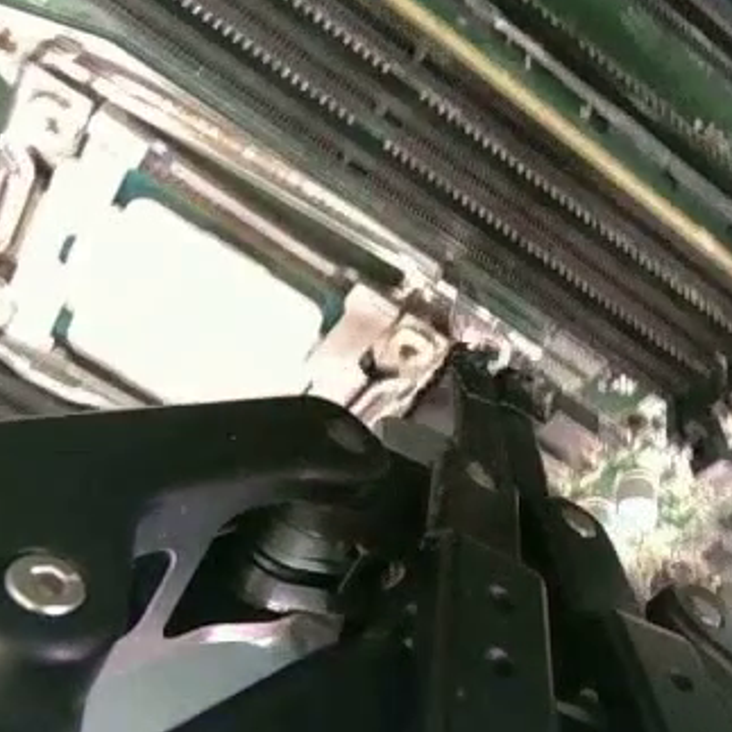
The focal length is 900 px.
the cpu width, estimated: 46 mm.
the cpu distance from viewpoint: 160 mm.
